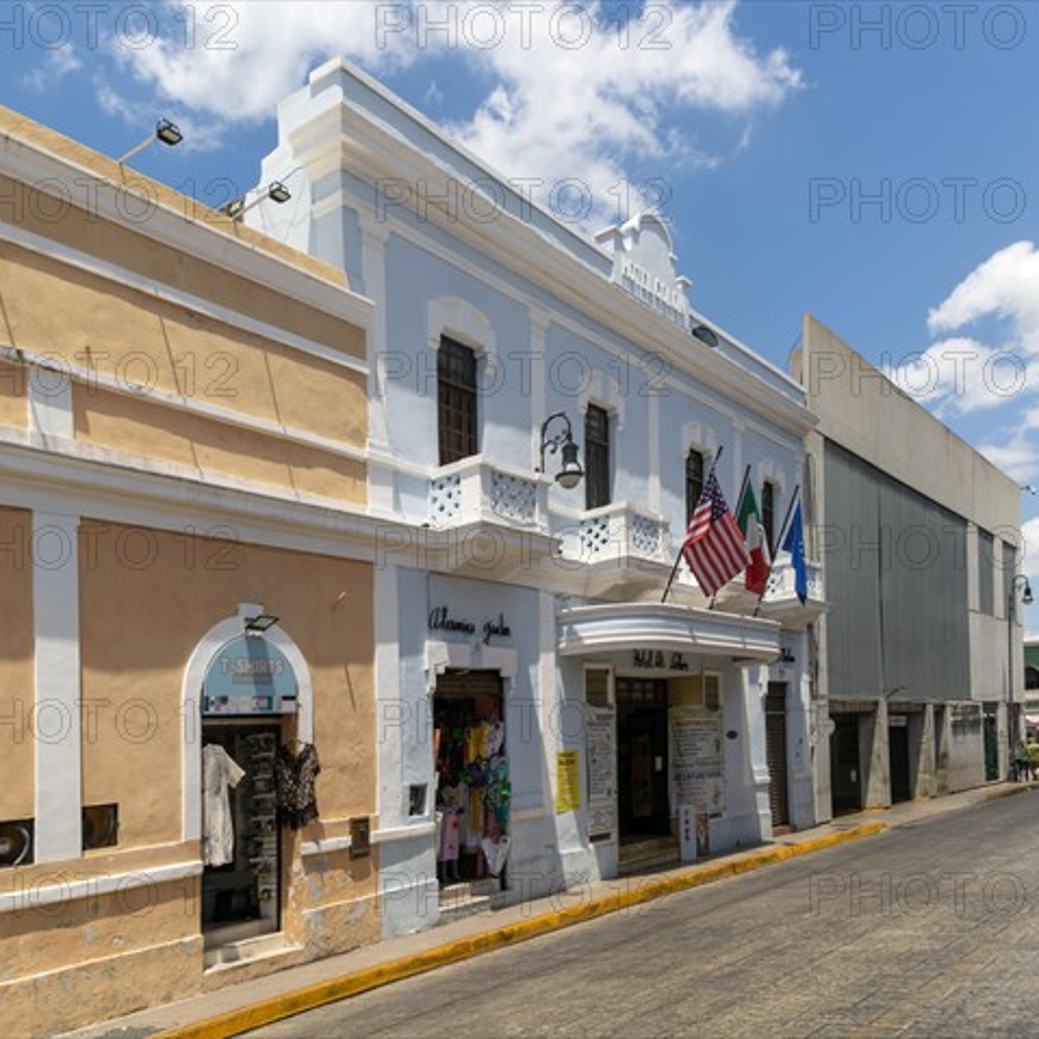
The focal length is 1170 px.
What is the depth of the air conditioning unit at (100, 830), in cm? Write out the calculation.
Edge pixels: (99, 804), (99, 849)
Actual size ≈ 37.7 cm
Apparent size = 849 − 804 = 45 px
Depth = focal length × actual size ÷ apparent size = 1170 × 37.7 ÷ 45 = 980.2 cm
